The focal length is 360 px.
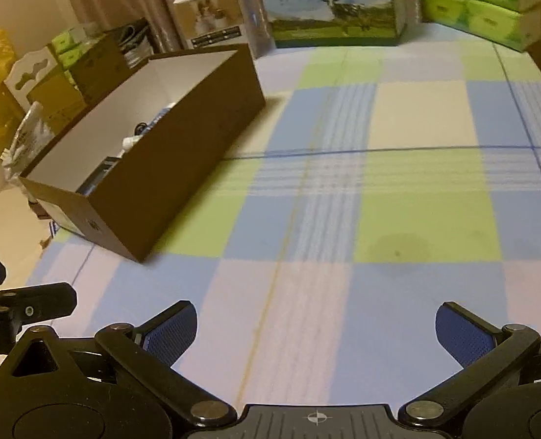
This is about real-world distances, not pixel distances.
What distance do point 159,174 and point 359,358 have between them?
310 mm

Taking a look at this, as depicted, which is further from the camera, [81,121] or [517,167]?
[81,121]

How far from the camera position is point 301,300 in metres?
0.339

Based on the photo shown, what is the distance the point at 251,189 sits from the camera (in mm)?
472

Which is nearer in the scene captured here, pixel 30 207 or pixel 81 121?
pixel 81 121

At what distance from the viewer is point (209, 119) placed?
491 mm

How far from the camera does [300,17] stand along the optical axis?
67.0 cm

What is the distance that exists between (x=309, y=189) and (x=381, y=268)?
0.145 m

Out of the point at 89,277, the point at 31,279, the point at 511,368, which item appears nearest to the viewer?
the point at 511,368

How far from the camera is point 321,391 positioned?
0.274m

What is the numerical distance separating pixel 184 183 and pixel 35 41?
184.7cm

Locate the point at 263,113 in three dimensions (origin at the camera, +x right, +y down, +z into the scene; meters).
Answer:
(-0.014, -0.174, 0.586)

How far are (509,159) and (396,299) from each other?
23.7 centimetres

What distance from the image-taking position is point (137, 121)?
2.161 feet

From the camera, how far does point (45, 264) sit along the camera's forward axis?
0.501 m

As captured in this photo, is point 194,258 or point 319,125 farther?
point 319,125

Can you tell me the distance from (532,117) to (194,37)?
656 millimetres

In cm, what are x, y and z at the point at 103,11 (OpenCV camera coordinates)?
(-97.1, -114.5, 165.8)

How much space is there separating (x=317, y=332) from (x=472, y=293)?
14.4 centimetres

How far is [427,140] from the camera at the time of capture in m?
0.436

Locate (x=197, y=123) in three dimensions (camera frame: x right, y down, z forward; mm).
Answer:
(-100, -127, 474)

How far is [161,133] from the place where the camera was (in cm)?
42.4

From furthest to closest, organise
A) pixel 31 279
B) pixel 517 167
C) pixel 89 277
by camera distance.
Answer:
1. pixel 31 279
2. pixel 89 277
3. pixel 517 167
